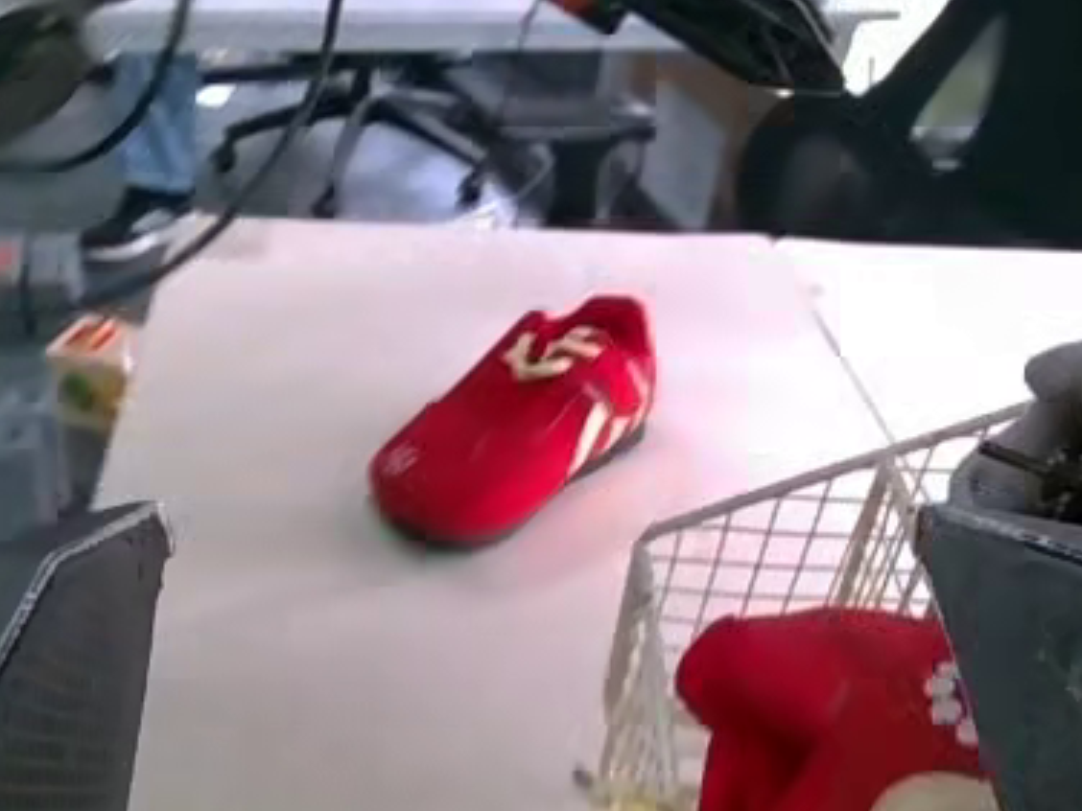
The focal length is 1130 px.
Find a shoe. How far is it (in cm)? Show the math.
Location: (551, 406)
Edges: (474, 370), (573, 477)
Size in pixels = sqrt((573 - 474)^2 + (477 - 370)^2) = 146 px
True size ≈ 6.6 cm
Depth = focal length * true size / size in pixels = 1130 * 6.6 / 146 = 51.1 cm
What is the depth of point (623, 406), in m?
0.496
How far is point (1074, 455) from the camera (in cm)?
23.0
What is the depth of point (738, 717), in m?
0.217
